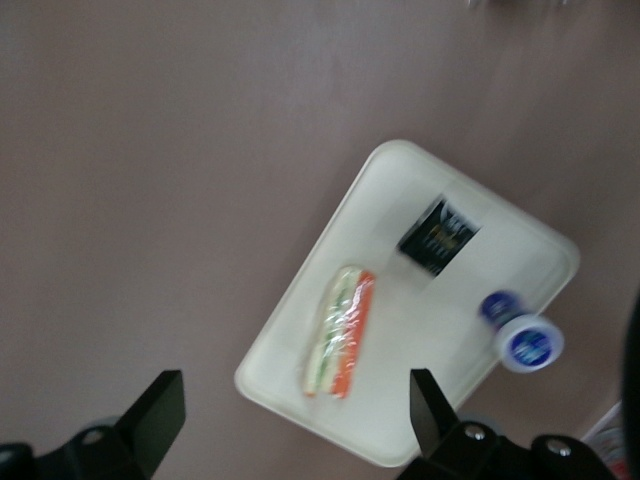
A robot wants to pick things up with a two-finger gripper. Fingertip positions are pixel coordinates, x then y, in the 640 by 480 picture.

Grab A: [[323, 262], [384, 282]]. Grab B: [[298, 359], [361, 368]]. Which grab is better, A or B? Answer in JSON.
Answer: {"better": "B", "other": "slips"}

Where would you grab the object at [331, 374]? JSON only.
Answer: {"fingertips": [[306, 332], [366, 346]]}

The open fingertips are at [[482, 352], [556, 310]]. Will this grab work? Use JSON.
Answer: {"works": true}

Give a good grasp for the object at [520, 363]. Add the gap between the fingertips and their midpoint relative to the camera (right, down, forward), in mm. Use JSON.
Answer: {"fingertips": [[486, 351], [551, 310]], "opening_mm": 78, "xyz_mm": [205, 96, 404]}

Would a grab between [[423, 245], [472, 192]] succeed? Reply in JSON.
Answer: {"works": false, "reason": "finger_hits_object"}

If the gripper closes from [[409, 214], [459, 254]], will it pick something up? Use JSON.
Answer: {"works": true}

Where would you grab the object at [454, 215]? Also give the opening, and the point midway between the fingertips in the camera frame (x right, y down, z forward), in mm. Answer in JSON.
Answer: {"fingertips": [[408, 210], [459, 259]], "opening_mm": 81, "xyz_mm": [121, -6, 424]}

